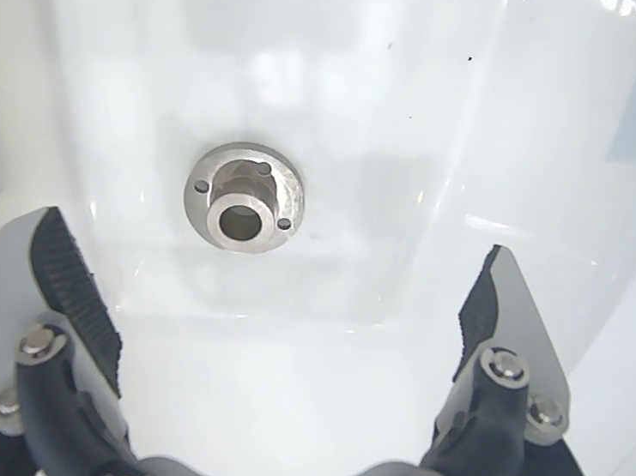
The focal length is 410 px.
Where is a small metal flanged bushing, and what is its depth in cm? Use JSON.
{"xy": [243, 195], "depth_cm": 17.0}
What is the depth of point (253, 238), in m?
0.18
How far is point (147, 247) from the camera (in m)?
0.21
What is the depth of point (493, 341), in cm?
9.1
